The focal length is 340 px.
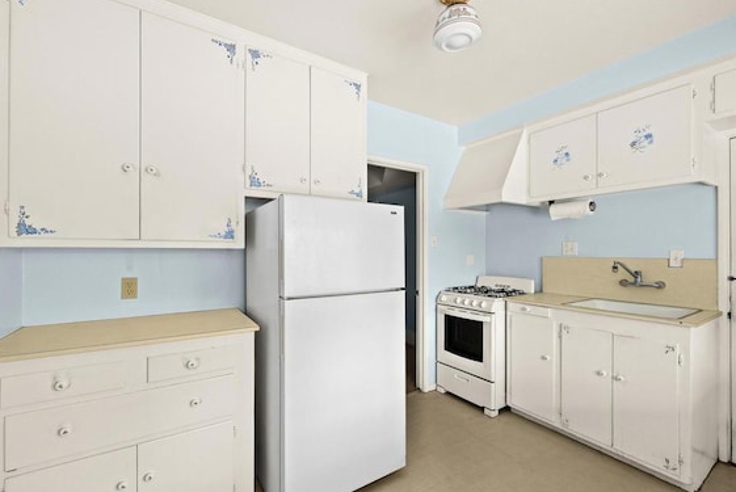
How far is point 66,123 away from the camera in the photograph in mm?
1563

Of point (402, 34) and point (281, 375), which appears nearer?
point (281, 375)

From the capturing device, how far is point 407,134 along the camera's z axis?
313 cm

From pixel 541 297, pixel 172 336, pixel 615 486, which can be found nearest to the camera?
pixel 172 336

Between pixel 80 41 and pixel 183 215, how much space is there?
0.89 metres

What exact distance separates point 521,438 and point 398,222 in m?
1.83

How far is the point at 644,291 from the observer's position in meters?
2.45

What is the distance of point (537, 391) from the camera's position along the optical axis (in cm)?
253

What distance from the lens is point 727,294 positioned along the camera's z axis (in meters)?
2.10

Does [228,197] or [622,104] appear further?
[622,104]

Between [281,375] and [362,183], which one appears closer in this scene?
[281,375]

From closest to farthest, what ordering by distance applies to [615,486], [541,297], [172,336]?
[172,336], [615,486], [541,297]

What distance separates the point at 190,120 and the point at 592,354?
9.30ft

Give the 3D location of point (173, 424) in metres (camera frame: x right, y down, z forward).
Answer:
(-0.87, 0.80, 1.50)

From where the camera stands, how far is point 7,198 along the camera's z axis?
146 cm

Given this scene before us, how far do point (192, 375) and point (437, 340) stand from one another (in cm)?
227

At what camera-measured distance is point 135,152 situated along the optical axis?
1.71 meters

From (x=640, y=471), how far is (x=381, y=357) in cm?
174

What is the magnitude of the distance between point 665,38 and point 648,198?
1.02 m

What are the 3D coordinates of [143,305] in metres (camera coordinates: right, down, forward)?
(-1.30, 0.34, 1.96)

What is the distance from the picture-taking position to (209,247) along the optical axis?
187 centimetres

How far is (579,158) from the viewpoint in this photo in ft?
8.36

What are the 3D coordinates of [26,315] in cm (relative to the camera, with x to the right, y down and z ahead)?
(-172, 35, 170)
